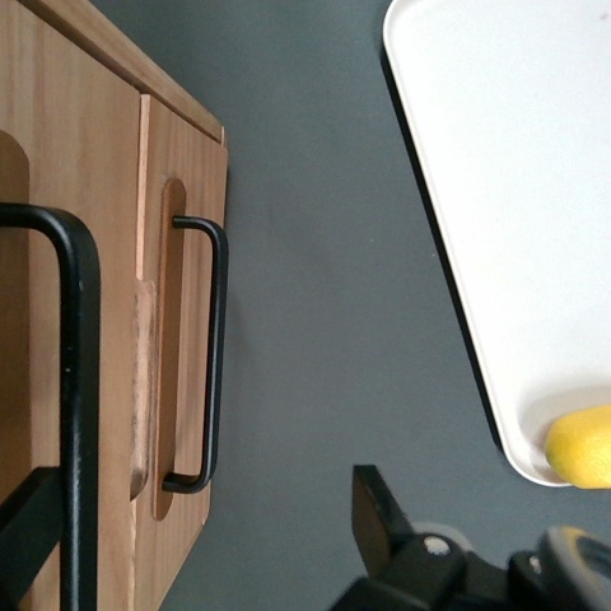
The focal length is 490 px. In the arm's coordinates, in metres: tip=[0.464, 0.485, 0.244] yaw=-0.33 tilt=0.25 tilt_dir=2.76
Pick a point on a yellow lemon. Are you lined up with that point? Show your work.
Yellow lemon: at (593, 447)
Going straight down, the gripper lands at: (301, 333)
Gap right in the image ≈ 0.200 m
Gap up in the image ≈ -0.066 m
Image right, in the arm's axes = (cos(yaw), sin(yaw)) = (cos(-0.33), sin(-0.33)) = (0.946, -0.324)
Image up, in the arm's axes = (-sin(yaw), cos(yaw)) = (0.324, 0.946)
Move = gap right * image right + gap up * image up = 0.200 * (0.946, -0.324) + (-0.066) * (0.324, 0.946) = (0.168, -0.127) m
New position = tip + move = (0.464, 0.485) + (0.168, -0.127) = (0.632, 0.358) m
Length of the move = sqrt(0.168^2 + (-0.127)^2) = 0.211 m
Lined up (within 0.02 m)? 0.211 >= 0.02, so no
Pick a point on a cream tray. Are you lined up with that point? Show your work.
Cream tray: at (508, 191)
Going straight down, the gripper lands at: (301, 333)
Gap right in the image ≈ 0.152 m
Gap up in the image ≈ 0.108 m
Image right, in the arm's axes = (cos(yaw), sin(yaw)) = (cos(-0.33), sin(-0.33)) = (0.946, -0.324)
Image up, in the arm's axes = (-sin(yaw), cos(yaw)) = (0.324, 0.946)
Move = gap right * image right + gap up * image up = 0.152 * (0.946, -0.324) + 0.108 * (0.324, 0.946) = (0.179, 0.053) m
New position = tip + move = (0.464, 0.485) + (0.179, 0.053) = (0.643, 0.538) m
Length of the move = sqrt(0.179^2 + 0.053^2) = 0.187 m
Lined up (within 0.02 m)? 0.187 >= 0.02, so no
